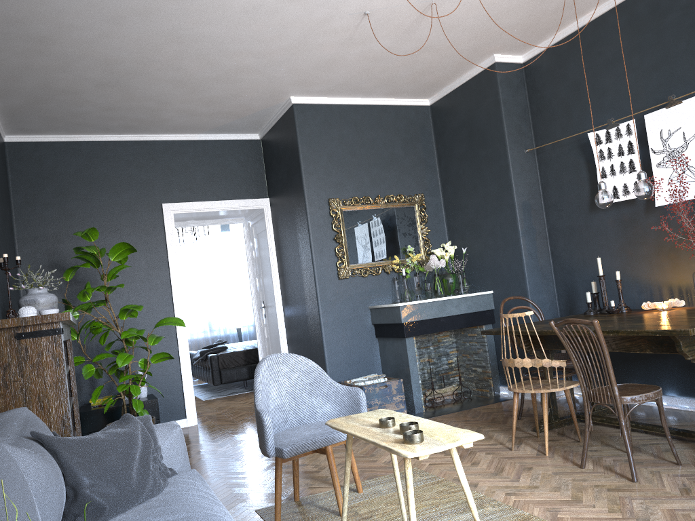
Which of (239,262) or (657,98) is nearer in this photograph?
(657,98)

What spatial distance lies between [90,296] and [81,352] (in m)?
1.26

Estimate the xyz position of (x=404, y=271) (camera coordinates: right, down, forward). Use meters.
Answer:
(0.54, 0.01, 5.73)

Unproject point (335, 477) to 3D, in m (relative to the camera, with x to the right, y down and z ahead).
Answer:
(-0.06, 1.03, 2.99)

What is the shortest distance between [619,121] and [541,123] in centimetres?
82

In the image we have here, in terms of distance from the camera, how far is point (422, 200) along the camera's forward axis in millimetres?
6073

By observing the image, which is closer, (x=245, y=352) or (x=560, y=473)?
(x=560, y=473)

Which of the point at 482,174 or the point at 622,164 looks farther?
the point at 482,174

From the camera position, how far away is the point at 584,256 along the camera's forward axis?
16.2 feet

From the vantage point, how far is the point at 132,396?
16.0 ft

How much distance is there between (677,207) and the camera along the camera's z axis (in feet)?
12.0

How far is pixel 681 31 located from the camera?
3980mm

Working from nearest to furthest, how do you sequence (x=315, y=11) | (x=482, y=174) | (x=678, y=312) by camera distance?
(x=678, y=312) → (x=315, y=11) → (x=482, y=174)

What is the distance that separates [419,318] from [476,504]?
247cm

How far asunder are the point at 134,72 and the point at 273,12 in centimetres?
133

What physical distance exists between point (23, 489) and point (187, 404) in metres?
4.76

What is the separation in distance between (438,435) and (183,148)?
16.5ft

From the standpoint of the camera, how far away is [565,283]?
16.9ft

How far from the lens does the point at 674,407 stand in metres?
4.26

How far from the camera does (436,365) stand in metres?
5.93

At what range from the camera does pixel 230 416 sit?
631 cm

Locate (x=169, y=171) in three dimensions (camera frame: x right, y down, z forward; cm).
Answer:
(-185, -102, 625)

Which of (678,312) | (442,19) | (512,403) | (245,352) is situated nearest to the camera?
(678,312)
